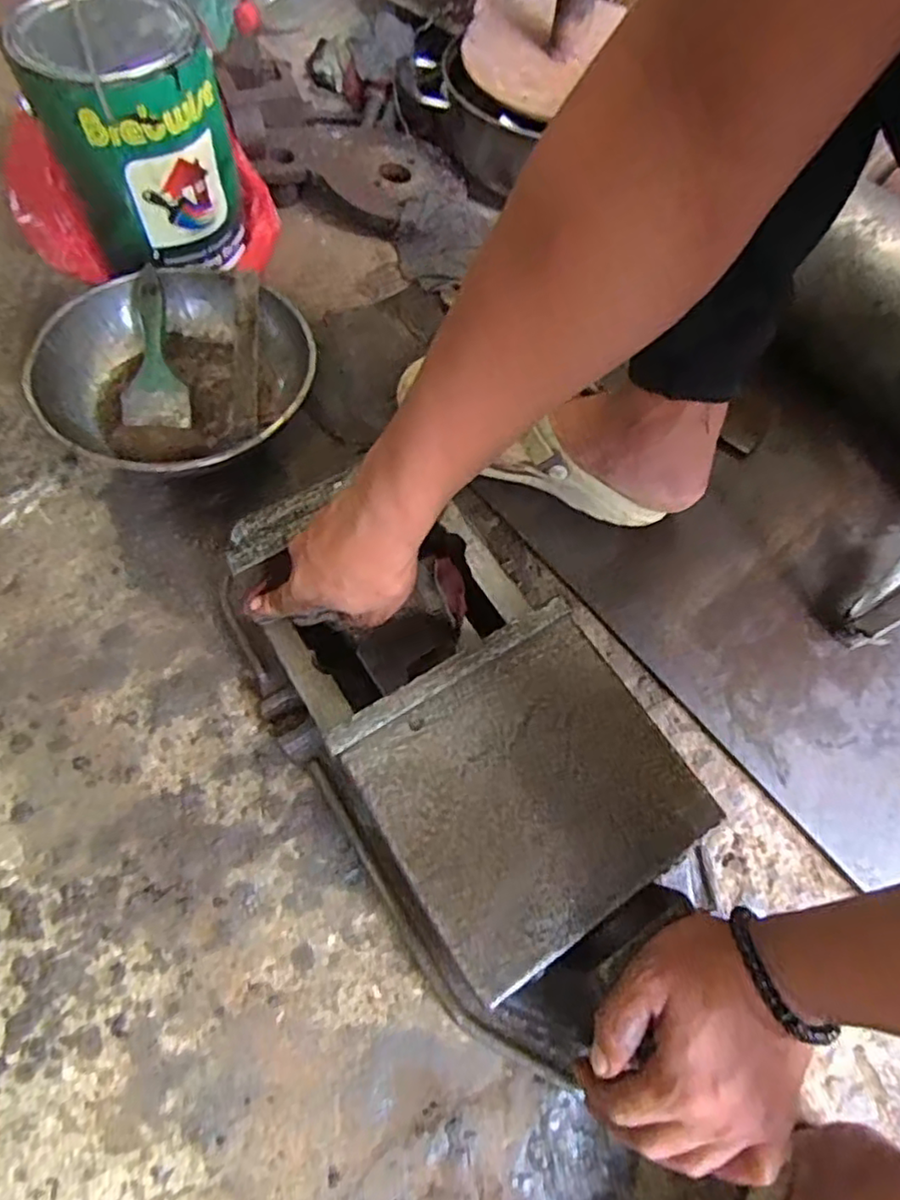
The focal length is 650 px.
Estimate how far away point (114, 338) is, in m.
0.589
